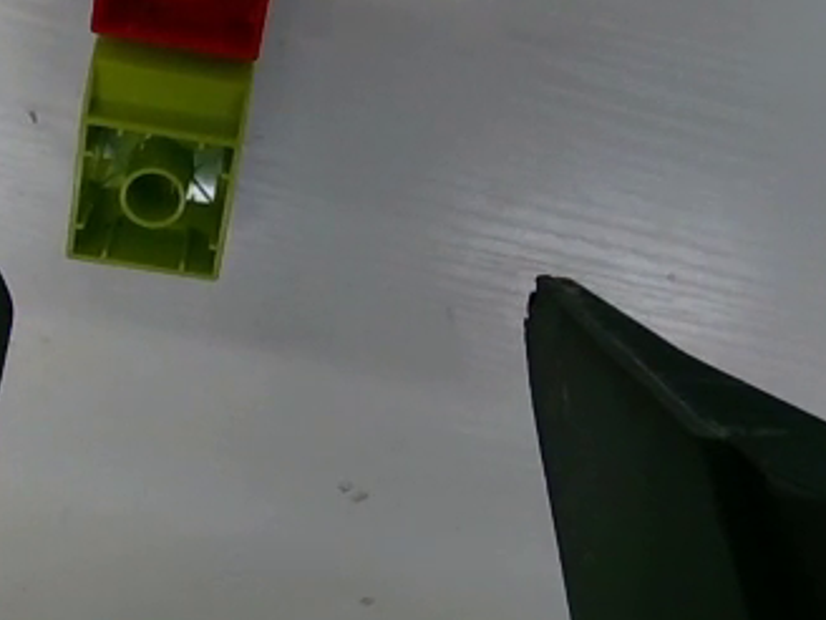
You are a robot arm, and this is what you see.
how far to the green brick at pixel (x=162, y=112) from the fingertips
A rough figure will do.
2 inches
